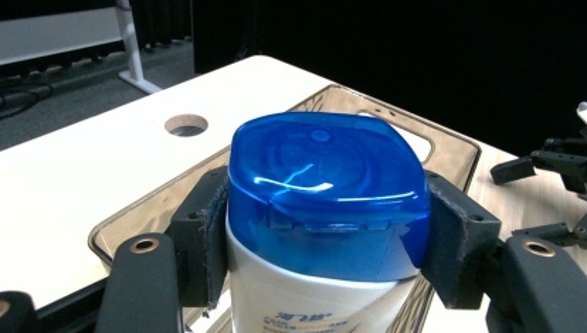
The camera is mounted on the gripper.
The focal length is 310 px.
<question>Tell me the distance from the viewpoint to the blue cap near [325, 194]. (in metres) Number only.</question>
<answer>0.07</answer>
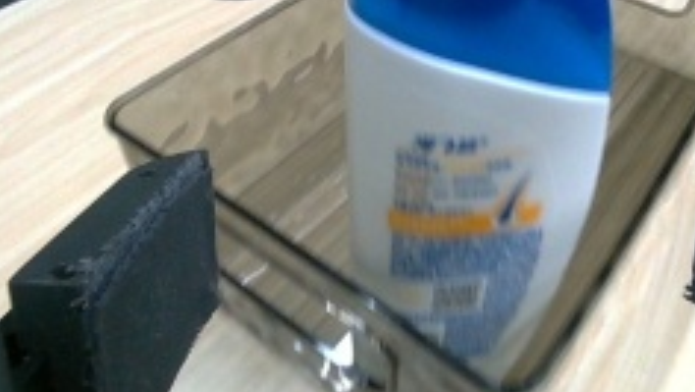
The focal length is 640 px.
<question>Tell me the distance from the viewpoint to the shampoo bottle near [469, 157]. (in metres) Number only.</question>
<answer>0.12</answer>
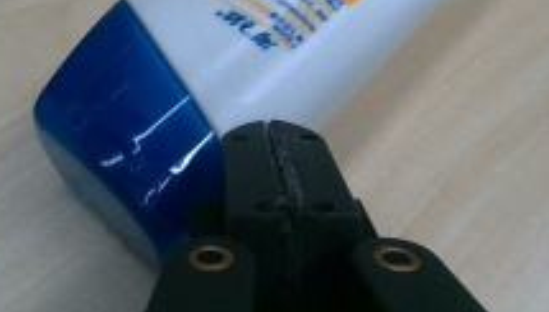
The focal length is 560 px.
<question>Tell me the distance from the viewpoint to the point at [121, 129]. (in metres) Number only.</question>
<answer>0.11</answer>
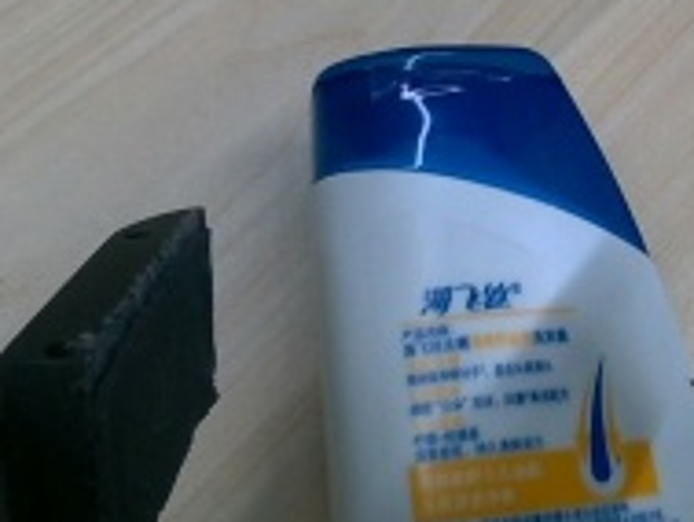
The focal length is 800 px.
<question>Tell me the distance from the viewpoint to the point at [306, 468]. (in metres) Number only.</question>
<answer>0.14</answer>
